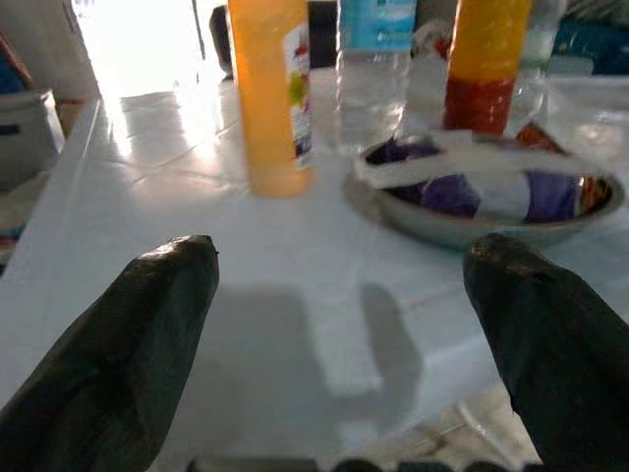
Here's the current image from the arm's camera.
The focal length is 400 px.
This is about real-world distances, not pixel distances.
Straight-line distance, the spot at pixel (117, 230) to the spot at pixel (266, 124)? Approx. 13.1 centimeters.
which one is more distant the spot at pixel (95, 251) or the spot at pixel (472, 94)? The spot at pixel (472, 94).
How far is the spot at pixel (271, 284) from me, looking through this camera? Approx. 22.3 centimeters.
